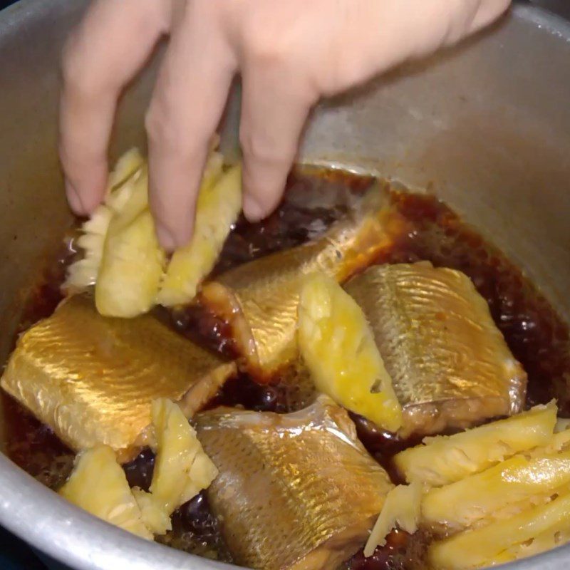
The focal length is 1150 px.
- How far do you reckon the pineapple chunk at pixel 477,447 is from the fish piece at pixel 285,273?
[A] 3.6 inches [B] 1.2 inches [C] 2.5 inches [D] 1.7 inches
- [A] 3.6 inches
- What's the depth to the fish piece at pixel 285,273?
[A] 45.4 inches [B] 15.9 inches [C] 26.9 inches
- [B] 15.9 inches
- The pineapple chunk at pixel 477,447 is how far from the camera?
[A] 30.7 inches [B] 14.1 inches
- [B] 14.1 inches
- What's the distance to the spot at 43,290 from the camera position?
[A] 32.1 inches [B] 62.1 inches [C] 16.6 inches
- [C] 16.6 inches
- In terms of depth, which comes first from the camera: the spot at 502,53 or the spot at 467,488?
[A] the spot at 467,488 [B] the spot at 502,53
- [A] the spot at 467,488
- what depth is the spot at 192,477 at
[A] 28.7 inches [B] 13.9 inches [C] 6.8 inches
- [B] 13.9 inches
